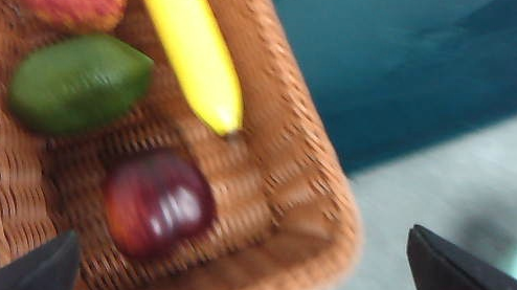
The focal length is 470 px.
1. the green oval fruit how wide
Use inches. Reply in plain English.
Around 2.2 inches, I'd say.
2. Where in the image do you see a plum, and how far from the camera (in inches)?
x=156, y=201, 10.0 inches
3. Give a pixel on a wicker basket, and its distance along the optical axis in inches.
x=321, y=179, 11.2 inches
